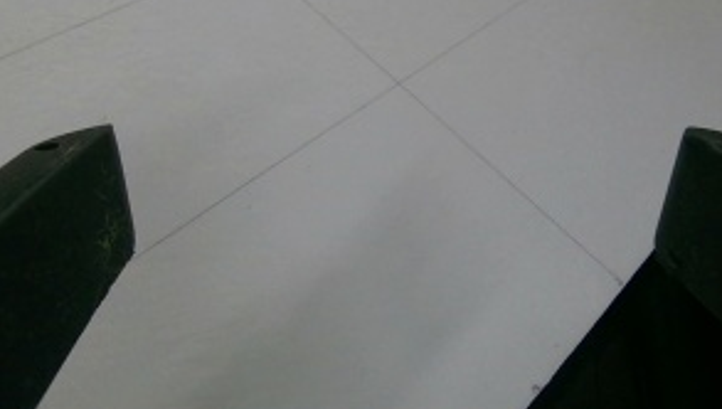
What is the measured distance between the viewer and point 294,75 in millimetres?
200

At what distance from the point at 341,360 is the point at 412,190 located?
0.063m

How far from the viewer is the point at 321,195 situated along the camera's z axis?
0.581 feet

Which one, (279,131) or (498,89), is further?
(498,89)

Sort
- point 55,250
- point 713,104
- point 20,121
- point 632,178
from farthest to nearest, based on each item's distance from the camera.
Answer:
point 713,104
point 632,178
point 20,121
point 55,250

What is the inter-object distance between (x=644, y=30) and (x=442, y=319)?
0.178m

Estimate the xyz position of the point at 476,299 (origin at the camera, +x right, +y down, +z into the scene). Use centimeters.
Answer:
(3.6, 3.0, 16.8)

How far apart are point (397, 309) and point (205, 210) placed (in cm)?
6.7

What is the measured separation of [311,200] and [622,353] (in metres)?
0.110

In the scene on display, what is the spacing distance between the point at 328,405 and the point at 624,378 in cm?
9.3

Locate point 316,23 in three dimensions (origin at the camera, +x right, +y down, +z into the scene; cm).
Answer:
(-1.8, -7.4, 21.5)

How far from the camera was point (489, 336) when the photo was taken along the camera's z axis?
0.162 m

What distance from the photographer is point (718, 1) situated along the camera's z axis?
0.266 metres

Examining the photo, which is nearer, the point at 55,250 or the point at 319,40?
the point at 55,250

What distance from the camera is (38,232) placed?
0.221 feet

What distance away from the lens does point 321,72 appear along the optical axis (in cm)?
20.3

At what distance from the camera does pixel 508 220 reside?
0.184 meters

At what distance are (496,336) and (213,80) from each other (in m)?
0.131

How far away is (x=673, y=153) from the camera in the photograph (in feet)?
0.692

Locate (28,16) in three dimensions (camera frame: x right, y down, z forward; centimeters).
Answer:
(-12.3, -7.0, 19.3)

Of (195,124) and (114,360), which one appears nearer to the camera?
(114,360)

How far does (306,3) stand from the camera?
0.220 meters

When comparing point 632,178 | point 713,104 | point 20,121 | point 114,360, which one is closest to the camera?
point 114,360
